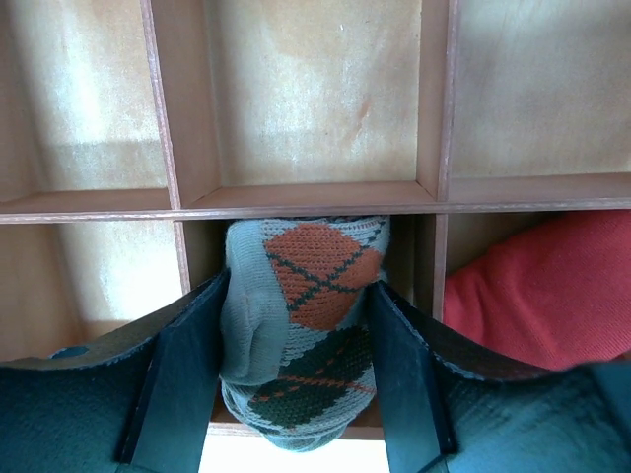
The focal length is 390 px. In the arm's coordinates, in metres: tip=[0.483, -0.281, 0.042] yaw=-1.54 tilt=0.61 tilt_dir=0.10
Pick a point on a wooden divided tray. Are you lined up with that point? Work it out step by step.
Wooden divided tray: pixel (163, 120)
Spot straight below the gripper: (298, 284)
Offset right in the image ≈ -0.040 m
Offset up in the image ≈ 0.060 m
Image right, in the arm's axes = (cos(yaw), sin(yaw)) = (cos(-1.54), sin(-1.54)) = (0.031, -1.000)
Image up, in the arm's axes = (-sin(yaw), cos(yaw)) = (1.000, 0.031)
Move = offset right × image right + offset up × image up = -0.040 × (0.031, -1.000) + 0.060 × (1.000, 0.031) = (0.059, 0.042) m
Goal = tip + move = (0.483, -0.281) + (0.059, 0.042) = (0.542, -0.239) m
Distance to move = √(0.059² + 0.042²) = 0.072 m
Lined up (within 0.02 m)? 0.072 ≥ 0.02, so no
